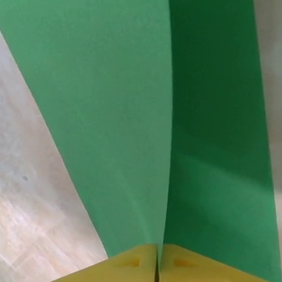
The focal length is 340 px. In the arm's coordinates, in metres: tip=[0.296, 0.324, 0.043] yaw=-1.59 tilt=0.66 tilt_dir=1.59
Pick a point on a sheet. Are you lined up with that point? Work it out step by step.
Sheet: pixel (104, 92)
Spot straight below the gripper: (212, 205)
Offset right in the picture ≈ -0.047 m
Offset up in the picture ≈ 0.029 m
Picture right, in the arm's axes = (cos(yaw), sin(yaw)) = (cos(-1.59), sin(-1.59)) = (-0.019, -1.000)
Picture up, in the arm's axes = (-sin(yaw), cos(yaw)) = (1.000, -0.019)
Move = offset right × picture right + offset up × picture up = -0.047 × (-0.019, -1.000) + 0.029 × (1.000, -0.019) = (0.030, 0.046) m
New position = tip + move = (0.296, 0.324) + (0.030, 0.046) = (0.326, 0.370) m
Distance to move = √(0.030² + 0.046²) = 0.055 m
Lined up (within 0.02 m)? 0.055 ≥ 0.02, so no
